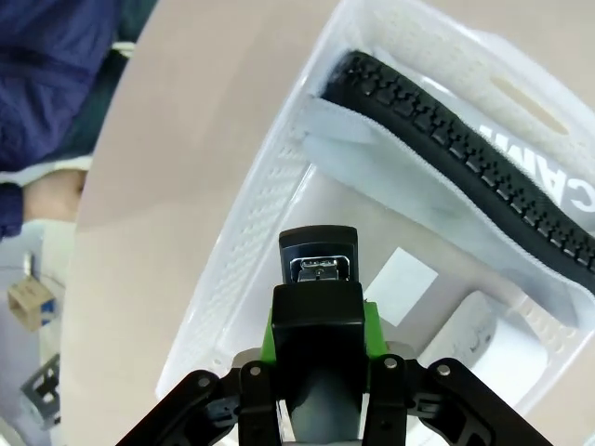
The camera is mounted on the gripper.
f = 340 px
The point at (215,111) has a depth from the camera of 24.5 centimetres.
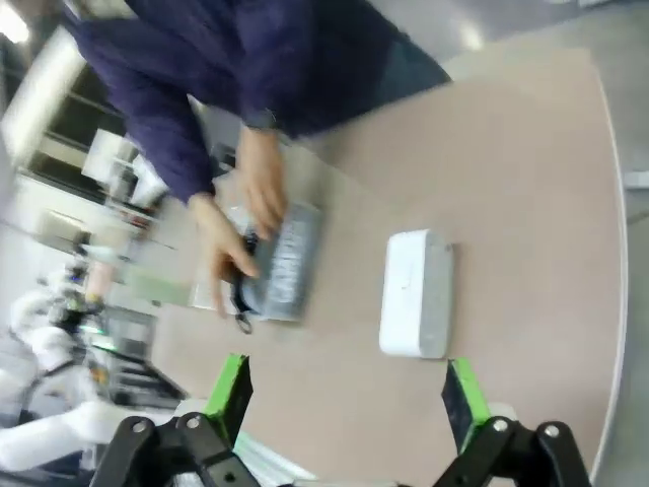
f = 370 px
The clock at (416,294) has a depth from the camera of 36.5 centimetres.
